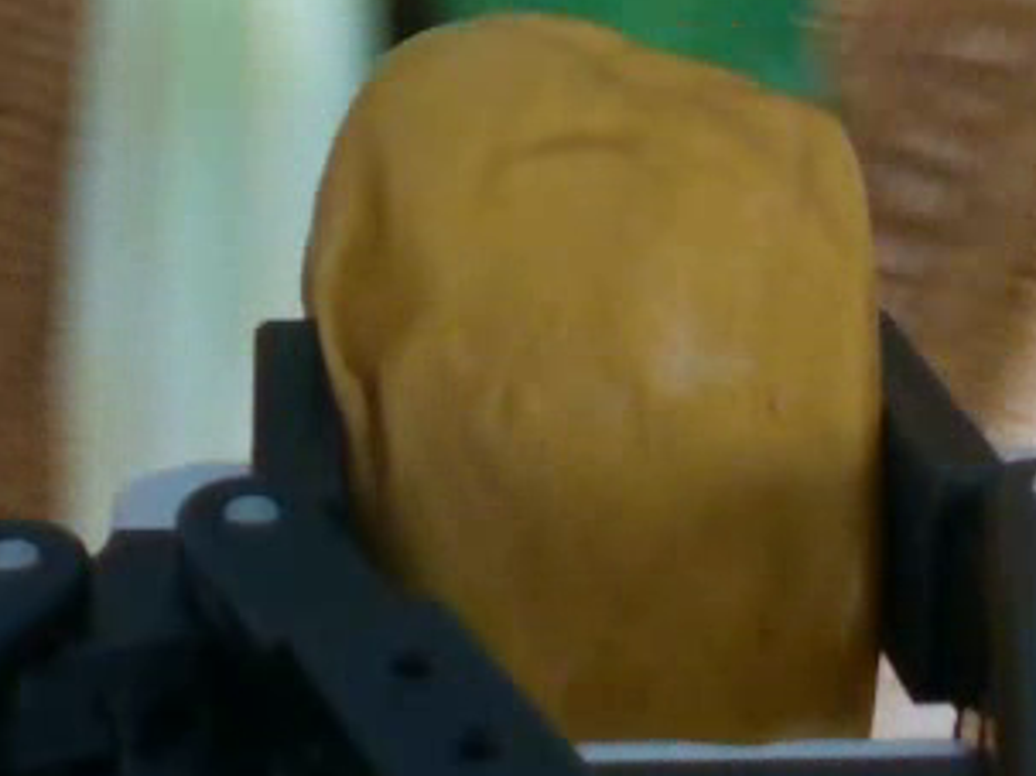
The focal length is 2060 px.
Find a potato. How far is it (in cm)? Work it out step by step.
Pixel: (593, 275)
Edge pixels: (333, 379), (877, 379)
Size in the image = 877 − 333 = 544 px
Physical size ≈ 4.3 cm
Distance from the camera = focal length × physical size ÷ size in the image = 2060 × 4.3 ÷ 544 = 16.3 cm
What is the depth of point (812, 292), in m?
0.165
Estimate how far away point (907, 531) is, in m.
0.159
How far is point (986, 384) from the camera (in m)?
0.316
